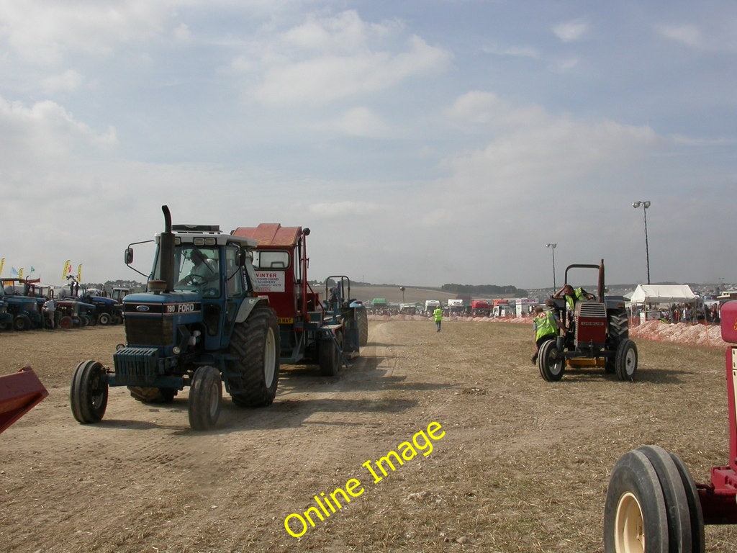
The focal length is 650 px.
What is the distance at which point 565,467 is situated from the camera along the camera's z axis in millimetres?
5727

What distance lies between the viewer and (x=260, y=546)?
403 centimetres

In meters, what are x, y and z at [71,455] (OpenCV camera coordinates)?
(-2.83, 1.71, 6.20)

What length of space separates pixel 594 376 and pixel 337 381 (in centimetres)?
479

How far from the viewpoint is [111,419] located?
26.6 feet

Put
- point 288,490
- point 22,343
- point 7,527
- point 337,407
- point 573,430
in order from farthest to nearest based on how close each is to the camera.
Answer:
point 22,343, point 337,407, point 573,430, point 288,490, point 7,527

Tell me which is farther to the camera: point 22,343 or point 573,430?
point 22,343

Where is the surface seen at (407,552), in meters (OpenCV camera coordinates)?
(0.23, 1.67, 3.93)

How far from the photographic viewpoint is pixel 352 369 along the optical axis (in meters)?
14.3

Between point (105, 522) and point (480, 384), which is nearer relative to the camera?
point (105, 522)

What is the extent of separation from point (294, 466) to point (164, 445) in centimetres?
165

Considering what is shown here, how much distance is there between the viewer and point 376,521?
445 centimetres

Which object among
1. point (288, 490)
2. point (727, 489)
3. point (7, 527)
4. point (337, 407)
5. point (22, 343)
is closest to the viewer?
point (727, 489)

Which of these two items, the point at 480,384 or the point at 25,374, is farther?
the point at 480,384

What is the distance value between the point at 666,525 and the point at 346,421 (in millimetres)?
5216

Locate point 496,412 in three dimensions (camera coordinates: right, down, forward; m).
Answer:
(1.65, 1.76, 8.38)

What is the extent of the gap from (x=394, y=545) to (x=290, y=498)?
3.87 feet

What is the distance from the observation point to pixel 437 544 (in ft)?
13.3

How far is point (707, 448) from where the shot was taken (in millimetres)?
6289

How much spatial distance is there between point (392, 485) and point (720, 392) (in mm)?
6768

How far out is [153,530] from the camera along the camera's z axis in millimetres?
4270

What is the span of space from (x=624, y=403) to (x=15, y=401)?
794cm

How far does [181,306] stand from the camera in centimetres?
815
